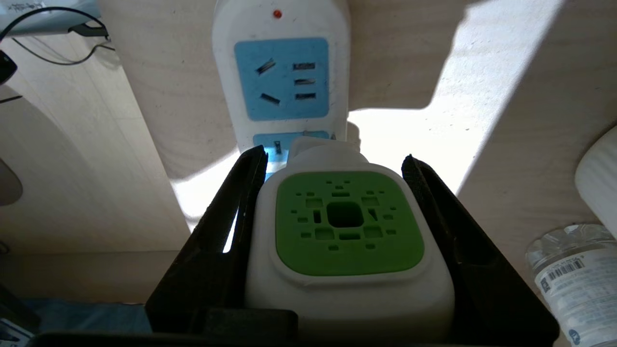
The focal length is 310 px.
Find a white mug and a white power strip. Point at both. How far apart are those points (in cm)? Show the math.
White mug: pixel (600, 179), depth ~ 18.4 cm
White power strip: pixel (279, 72), depth ~ 12.4 cm
Offset in the image plane ~ 19.1 cm
Depth offset = 18.4 - 12.4 = 6.0 cm
Distance = sqrt(offset in the image plane**2 + depth offset**2) = sqrt(19.1**2 + 6.0**2) = 20.0 cm
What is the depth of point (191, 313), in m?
0.063
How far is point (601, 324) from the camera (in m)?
0.212
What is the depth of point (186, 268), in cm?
7.3
